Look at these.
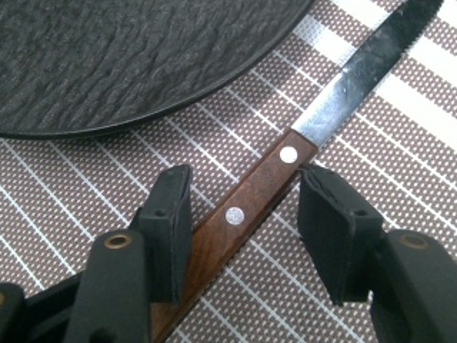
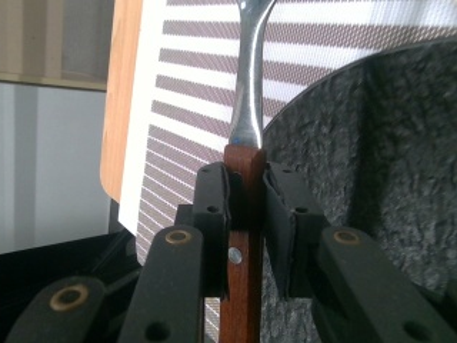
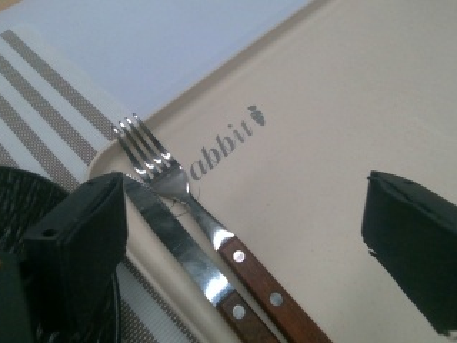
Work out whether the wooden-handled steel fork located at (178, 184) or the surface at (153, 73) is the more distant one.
the surface at (153, 73)
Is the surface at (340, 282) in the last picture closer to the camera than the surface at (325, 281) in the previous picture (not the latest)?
no
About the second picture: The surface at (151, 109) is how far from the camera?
approximately 11.3 inches
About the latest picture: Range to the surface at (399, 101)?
approximately 9.1 inches
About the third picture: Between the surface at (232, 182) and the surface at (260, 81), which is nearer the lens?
the surface at (232, 182)
